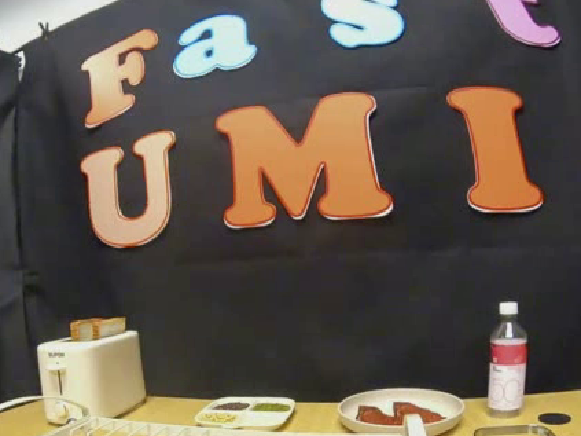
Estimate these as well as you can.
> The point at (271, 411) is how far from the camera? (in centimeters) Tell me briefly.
I'd say 63.9 cm.
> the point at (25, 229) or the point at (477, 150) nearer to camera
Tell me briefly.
the point at (477, 150)
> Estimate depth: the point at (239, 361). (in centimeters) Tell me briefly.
That's 87.0 cm.
